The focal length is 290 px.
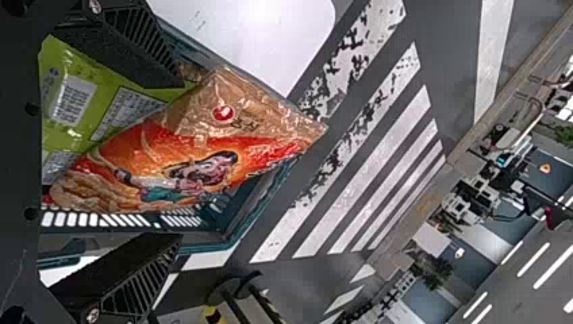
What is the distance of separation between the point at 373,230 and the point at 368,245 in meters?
0.573

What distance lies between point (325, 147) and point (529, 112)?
7869 millimetres

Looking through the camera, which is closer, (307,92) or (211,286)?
(307,92)

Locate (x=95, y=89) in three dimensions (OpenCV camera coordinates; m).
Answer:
(-0.146, -0.054, 0.222)

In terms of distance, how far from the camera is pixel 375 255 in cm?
624.0

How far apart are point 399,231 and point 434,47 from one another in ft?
15.438

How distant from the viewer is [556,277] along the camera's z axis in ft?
19.069

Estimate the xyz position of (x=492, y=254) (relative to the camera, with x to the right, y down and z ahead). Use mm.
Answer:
(8778, 4014, 12378)

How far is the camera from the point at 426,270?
43.808 ft

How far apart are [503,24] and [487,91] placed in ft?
5.017

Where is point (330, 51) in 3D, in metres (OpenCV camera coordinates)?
(0.251, -0.625, 1.680)

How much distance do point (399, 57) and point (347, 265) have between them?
158.03 inches

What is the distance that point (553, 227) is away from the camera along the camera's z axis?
15.403 feet

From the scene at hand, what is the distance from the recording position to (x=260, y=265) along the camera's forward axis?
275.7 cm

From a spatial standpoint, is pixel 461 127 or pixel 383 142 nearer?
pixel 383 142

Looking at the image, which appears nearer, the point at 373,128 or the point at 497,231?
the point at 373,128

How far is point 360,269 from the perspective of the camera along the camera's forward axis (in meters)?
6.238

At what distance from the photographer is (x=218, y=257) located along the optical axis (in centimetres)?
217.2

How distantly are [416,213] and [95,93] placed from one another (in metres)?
7.038

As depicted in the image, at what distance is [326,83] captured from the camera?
1.827m

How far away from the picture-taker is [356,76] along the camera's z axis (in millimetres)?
1997

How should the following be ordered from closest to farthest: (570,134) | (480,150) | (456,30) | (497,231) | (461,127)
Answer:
(456,30) → (461,127) → (480,150) → (570,134) → (497,231)

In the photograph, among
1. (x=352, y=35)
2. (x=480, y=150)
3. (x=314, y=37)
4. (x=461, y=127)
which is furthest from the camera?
(x=480, y=150)
